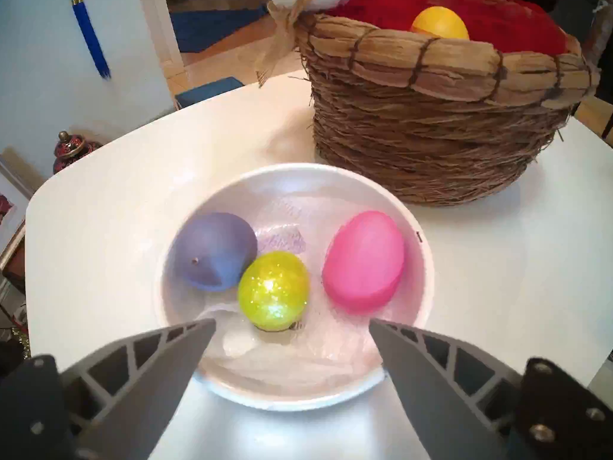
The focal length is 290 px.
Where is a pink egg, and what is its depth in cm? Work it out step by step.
Location: (364, 260)
Endpoints: (349, 312), (380, 212)
Size in the image = √((380 − 349)² + (312 − 212)²) = 105 px
True size ≈ 5.3 cm
Depth = focal length × true size ÷ size in the image = 290 × 5.3 ÷ 105 = 14.6 cm
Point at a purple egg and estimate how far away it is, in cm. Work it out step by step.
Location: (216, 244)
Endpoints: (190, 284), (237, 216)
Size in the image = √((237 − 190)² + (284 − 216)²) = 83 px
True size ≈ 4.3 cm
Depth = focal length × true size ÷ size in the image = 290 × 4.3 ÷ 83 = 15.0 cm
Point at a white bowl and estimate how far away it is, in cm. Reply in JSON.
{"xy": [246, 197], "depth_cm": 18.3}
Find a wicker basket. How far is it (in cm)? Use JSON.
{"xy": [444, 121], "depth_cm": 15.4}
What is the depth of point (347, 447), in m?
0.135
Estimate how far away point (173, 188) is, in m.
0.257
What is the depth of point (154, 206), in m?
0.246
